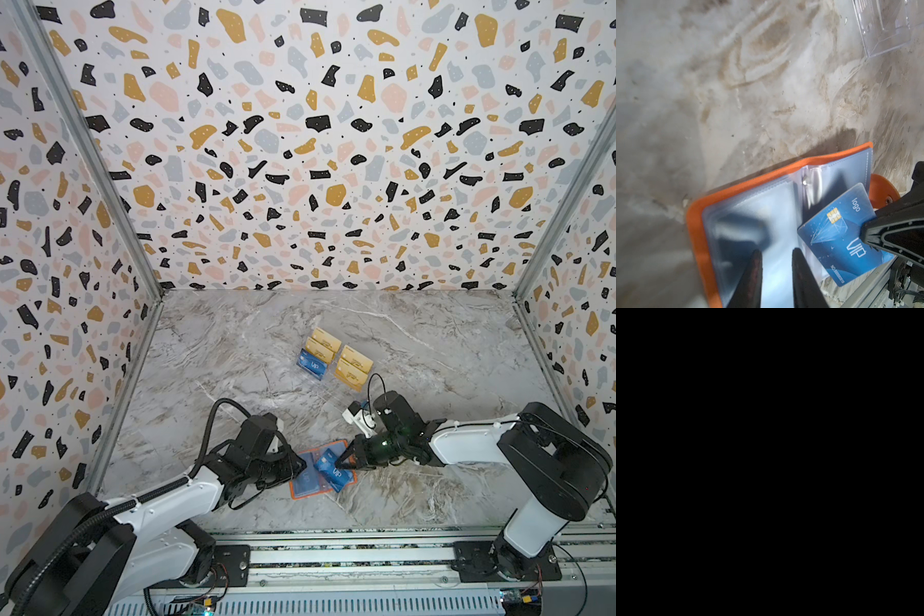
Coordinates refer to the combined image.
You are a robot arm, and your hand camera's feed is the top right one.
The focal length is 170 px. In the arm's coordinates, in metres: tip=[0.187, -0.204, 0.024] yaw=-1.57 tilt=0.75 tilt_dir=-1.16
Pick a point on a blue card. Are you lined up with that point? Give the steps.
Blue card: at (840, 238)
Spot straight below the gripper: (763, 250)
Error right in the image ≈ 0.059 m
Error up in the image ≈ -0.009 m (measured parallel to the ground, though from here the point appears above the landing spot)
Image right, in the arm's axes = (cos(yaw), sin(yaw)) = (cos(-1.57), sin(-1.57)) = (0.001, -1.000)
Image up, in the arm's axes = (-sin(yaw), cos(yaw)) = (1.000, 0.001)
Move = error right * image right + error up * image up = 0.059 * (0.001, -1.000) + (-0.009) * (1.000, 0.001) = (-0.009, -0.059) m
Target = tip + move = (0.187, -0.204) + (-0.009, -0.059) = (0.178, -0.263) m
Length of the move = sqrt((-0.009)^2 + (-0.059)^2) = 0.060 m
Lined up (within 0.02 m)? 0.060 >= 0.02, so no
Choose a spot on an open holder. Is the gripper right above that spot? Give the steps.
Open holder: at (695, 226)
Spot straight below the gripper: (763, 250)
Error right in the image ≈ -0.034 m
Error up in the image ≈ 0.026 m
Image right, in the arm's axes = (cos(yaw), sin(yaw)) = (cos(-1.57), sin(-1.57)) = (0.001, -1.000)
Image up, in the arm's axes = (-sin(yaw), cos(yaw)) = (1.000, 0.001)
Move = error right * image right + error up * image up = -0.034 * (0.001, -1.000) + 0.026 * (1.000, 0.001) = (0.026, 0.034) m
Target = tip + move = (0.187, -0.204) + (0.026, 0.034) = (0.213, -0.170) m
Length of the move = sqrt(0.026^2 + 0.034^2) = 0.043 m
Lined up (within 0.02 m)? 0.043 >= 0.02, so no
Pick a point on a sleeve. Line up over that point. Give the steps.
Sleeve: at (832, 171)
Spot straight below the gripper: (763, 250)
Error right in the image ≈ 0.055 m
Error up in the image ≈ 0.038 m
Image right, in the arm's axes = (cos(yaw), sin(yaw)) = (cos(-1.57), sin(-1.57)) = (0.001, -1.000)
Image up, in the arm's axes = (-sin(yaw), cos(yaw)) = (1.000, 0.001)
Move = error right * image right + error up * image up = 0.055 * (0.001, -1.000) + 0.038 * (1.000, 0.001) = (0.038, -0.055) m
Target = tip + move = (0.187, -0.204) + (0.038, -0.055) = (0.225, -0.259) m
Length of the move = sqrt(0.038^2 + (-0.055)^2) = 0.067 m
Already lined up (within 0.02 m)? 0.067 >= 0.02, so no
